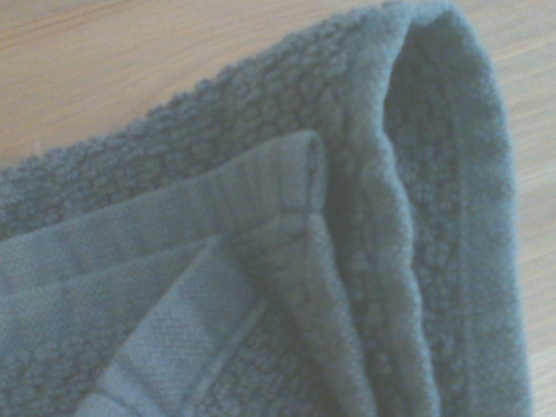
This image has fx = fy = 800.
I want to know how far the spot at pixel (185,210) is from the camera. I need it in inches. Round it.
Approx. 8 in.
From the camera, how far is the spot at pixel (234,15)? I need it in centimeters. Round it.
Approx. 24 cm.
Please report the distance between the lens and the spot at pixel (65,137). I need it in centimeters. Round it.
Approx. 22 cm.
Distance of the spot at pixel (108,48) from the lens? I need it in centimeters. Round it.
Approx. 23 cm.
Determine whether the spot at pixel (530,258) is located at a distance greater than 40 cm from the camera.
Nope.
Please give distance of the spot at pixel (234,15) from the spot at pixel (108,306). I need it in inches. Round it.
Approx. 4 in.
